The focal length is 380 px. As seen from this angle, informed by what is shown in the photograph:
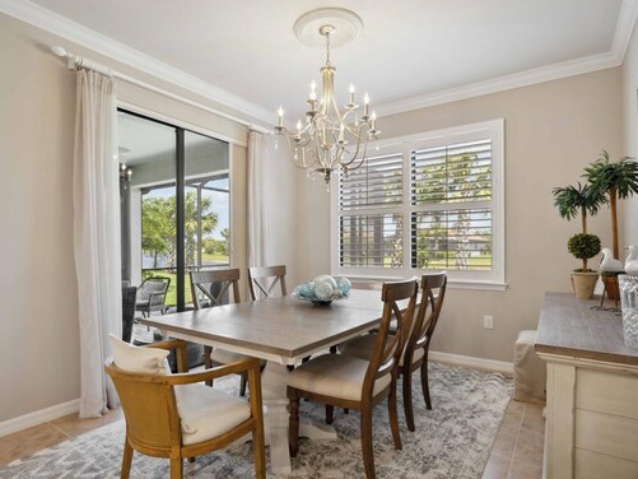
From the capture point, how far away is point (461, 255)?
378 centimetres

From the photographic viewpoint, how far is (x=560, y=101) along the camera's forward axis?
336cm

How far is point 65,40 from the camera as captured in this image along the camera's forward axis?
2536 millimetres

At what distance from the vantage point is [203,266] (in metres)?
3.73

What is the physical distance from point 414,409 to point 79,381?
2.36 m

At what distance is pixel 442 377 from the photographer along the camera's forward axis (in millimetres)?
3310

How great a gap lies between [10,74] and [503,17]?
10.6ft

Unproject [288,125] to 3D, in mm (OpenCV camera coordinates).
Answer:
(-389, -1415, 4674)

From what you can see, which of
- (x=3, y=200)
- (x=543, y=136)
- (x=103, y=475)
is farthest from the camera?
(x=543, y=136)

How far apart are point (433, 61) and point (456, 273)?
194 centimetres

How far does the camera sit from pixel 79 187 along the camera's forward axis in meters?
2.48

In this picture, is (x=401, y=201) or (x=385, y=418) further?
(x=401, y=201)

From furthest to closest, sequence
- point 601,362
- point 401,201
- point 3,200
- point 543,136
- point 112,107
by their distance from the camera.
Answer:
point 401,201 > point 543,136 > point 112,107 > point 3,200 > point 601,362

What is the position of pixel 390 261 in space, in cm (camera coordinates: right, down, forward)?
(77, 24, 417)

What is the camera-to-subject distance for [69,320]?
2519 mm

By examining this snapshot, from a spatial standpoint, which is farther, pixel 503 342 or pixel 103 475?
pixel 503 342

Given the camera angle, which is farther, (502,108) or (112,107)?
(502,108)

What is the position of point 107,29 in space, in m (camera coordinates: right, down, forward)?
(-1.51, -1.49, 2.61)

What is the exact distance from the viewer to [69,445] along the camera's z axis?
2109 millimetres

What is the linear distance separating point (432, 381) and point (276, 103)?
316 cm

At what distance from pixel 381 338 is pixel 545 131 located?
107 inches

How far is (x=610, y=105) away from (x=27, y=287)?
14.8 feet

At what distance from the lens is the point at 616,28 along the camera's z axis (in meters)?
2.80
